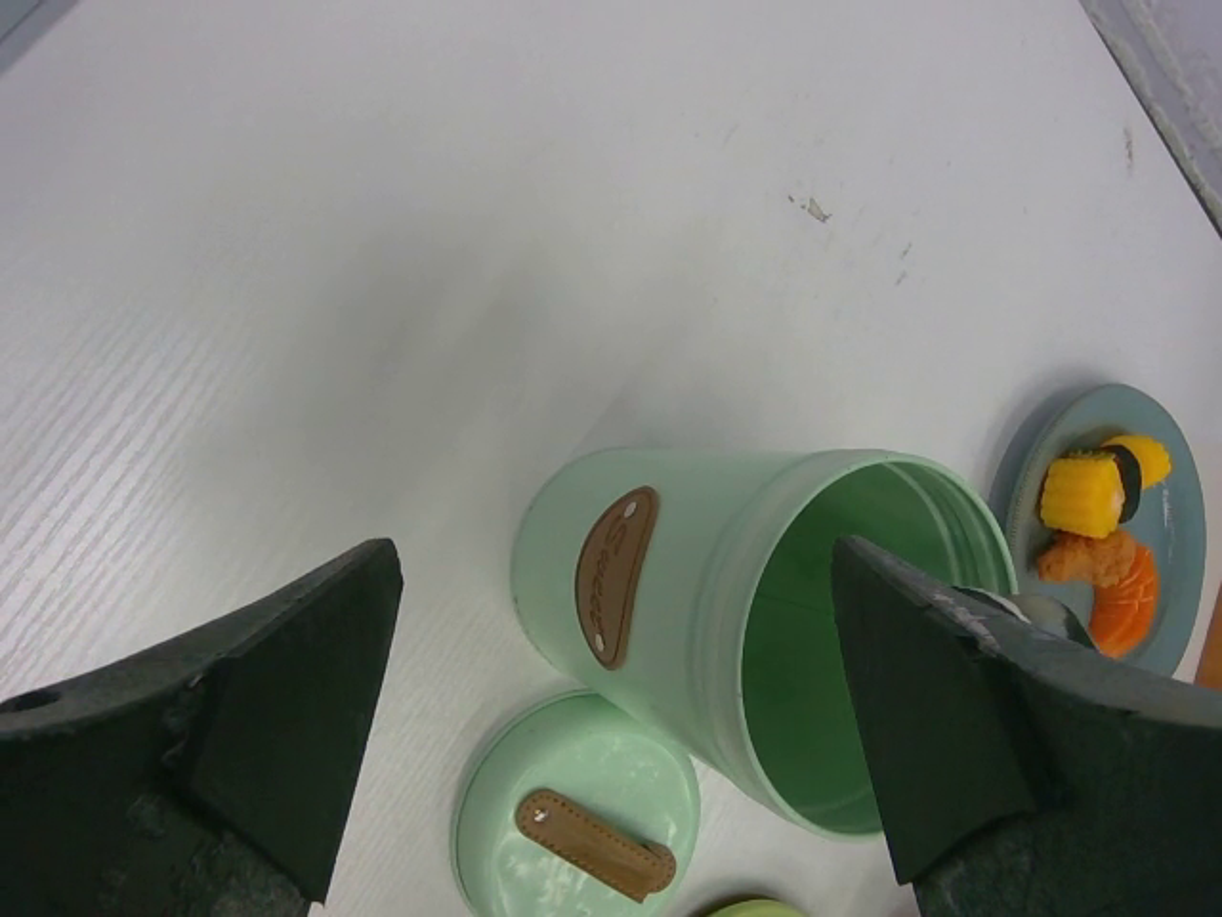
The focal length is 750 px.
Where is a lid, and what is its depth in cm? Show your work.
Position in the image: (579, 784)
Edge pixels: (459, 805), (697, 805)
Size in pixels = 697 - 459 = 238 px
Physical size ~ 10.4 cm
Depth = focal length * physical size / size in pixels = 750 * 10.4 / 238 = 32.8 cm
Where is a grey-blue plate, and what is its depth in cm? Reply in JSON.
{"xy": [1169, 524], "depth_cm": 51.6}
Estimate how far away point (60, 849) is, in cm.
6.2
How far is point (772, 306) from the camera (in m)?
0.367
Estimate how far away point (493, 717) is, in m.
0.304
